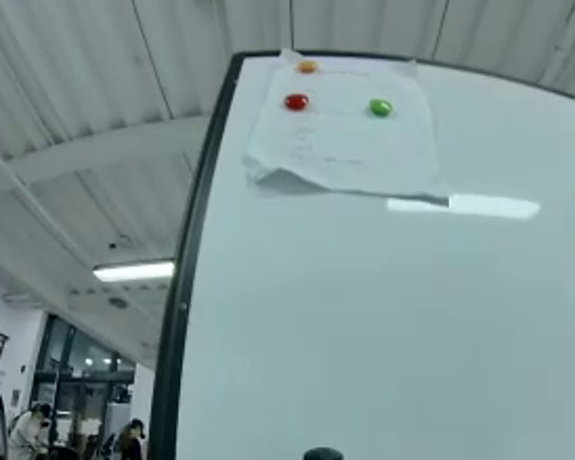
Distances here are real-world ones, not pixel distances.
### Work out how far the spot at pixel (288, 80) is from the spot at pixel (410, 169). Round it.
They're about 20 cm apart.

### What's the z-distance of the spot at pixel (460, 339) from the camera? Round it.
19 cm or so.

### Next, the distance between the spot at pixel (389, 101) and the spot at pixel (112, 89). Round it.
Best guess: 153 cm.

### Which of the spot at pixel (359, 234) and the spot at pixel (389, 101) is at the front, depth-wise?
The closer one is the spot at pixel (359, 234).

### The spot at pixel (112, 89) — depth? Round it.
Close to 146 cm.

### Next: depth of the spot at pixel (288, 80) minus depth of the spot at pixel (364, 326). Round it.
It's 20 cm deeper.

